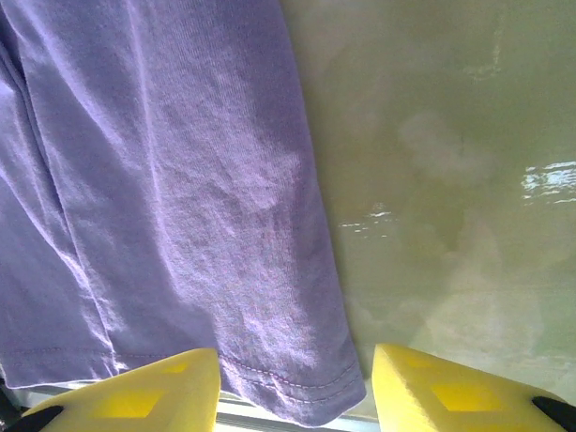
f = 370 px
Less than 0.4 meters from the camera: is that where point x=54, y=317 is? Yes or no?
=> Yes.
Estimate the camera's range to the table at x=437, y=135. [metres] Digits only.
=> 0.097
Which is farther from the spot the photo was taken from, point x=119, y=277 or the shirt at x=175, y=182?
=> point x=119, y=277
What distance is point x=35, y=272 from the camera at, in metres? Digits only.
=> 0.192
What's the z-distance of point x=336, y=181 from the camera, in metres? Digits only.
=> 0.112
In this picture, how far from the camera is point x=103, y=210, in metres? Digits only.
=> 0.143
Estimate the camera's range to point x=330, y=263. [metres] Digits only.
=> 0.120
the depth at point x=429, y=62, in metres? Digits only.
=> 0.090
